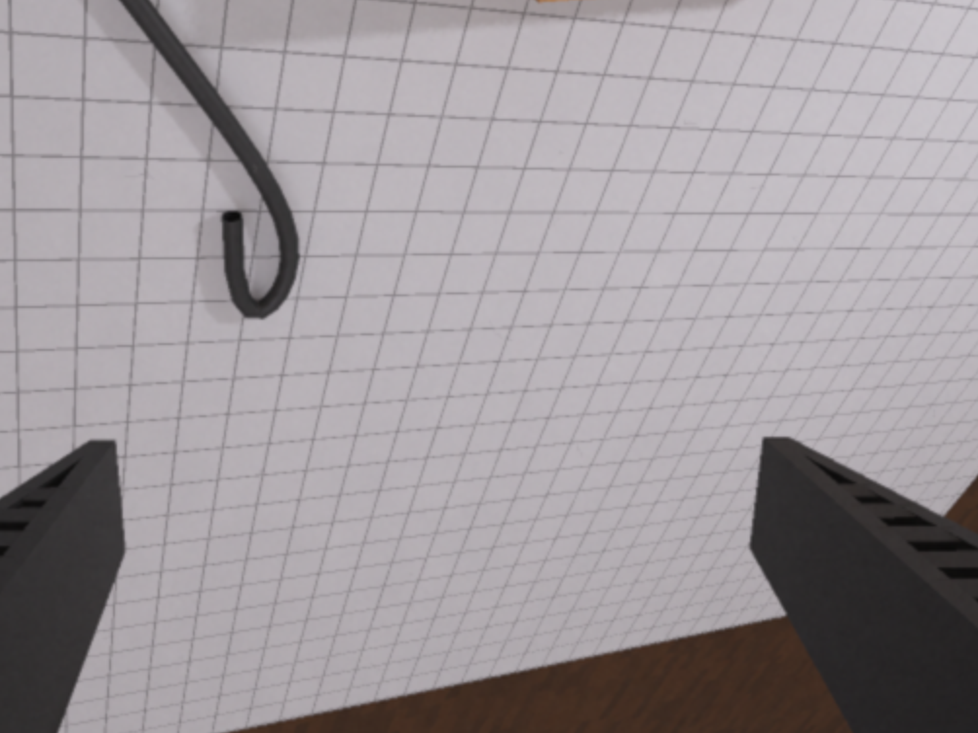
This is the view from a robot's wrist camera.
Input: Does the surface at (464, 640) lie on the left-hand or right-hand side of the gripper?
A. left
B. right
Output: B
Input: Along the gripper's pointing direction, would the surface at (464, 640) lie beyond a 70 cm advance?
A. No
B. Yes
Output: A
